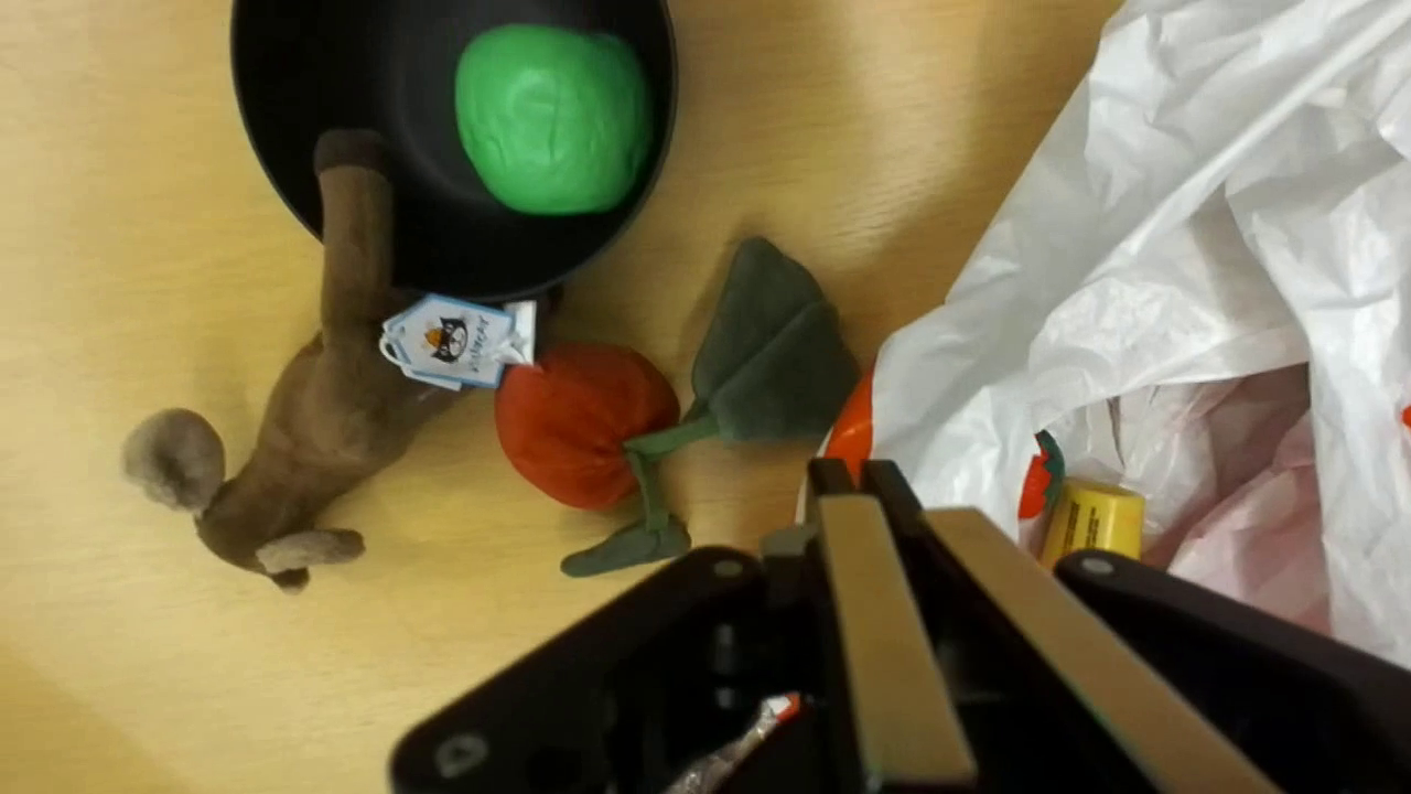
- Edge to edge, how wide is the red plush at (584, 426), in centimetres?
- Looks like 5.9cm.
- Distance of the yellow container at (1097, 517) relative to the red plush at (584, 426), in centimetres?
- It comes to 24.1cm.
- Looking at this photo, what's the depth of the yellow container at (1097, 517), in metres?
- I'd estimate 0.379m.
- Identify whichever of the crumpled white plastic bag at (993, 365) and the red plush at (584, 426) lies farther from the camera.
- The red plush, it's more distant.
